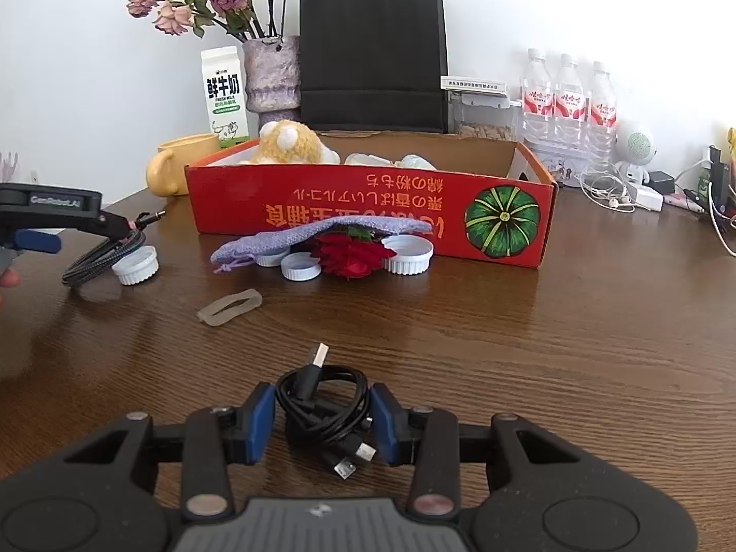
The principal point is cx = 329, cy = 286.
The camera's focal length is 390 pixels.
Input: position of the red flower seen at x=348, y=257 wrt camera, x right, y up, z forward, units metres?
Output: (0.017, 0.029, 0.256)
